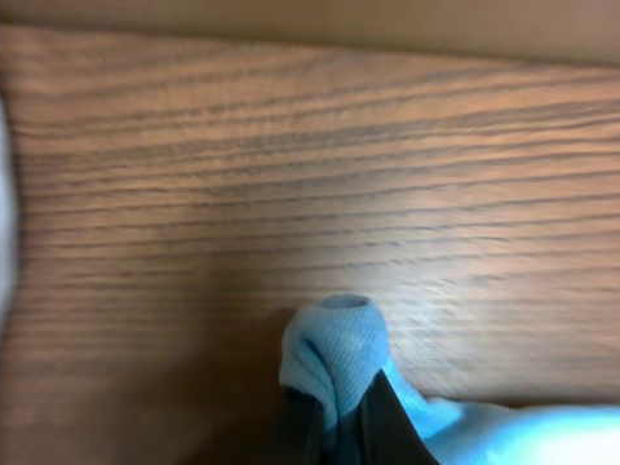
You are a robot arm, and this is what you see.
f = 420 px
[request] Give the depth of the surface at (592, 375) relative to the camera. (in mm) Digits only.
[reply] 125
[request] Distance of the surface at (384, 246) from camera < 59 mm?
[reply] Nope
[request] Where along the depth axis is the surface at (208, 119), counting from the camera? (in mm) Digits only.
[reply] 144
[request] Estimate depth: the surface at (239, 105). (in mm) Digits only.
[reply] 145
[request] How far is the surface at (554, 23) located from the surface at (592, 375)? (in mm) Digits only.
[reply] 114
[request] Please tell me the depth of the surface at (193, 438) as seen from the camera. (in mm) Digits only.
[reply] 123
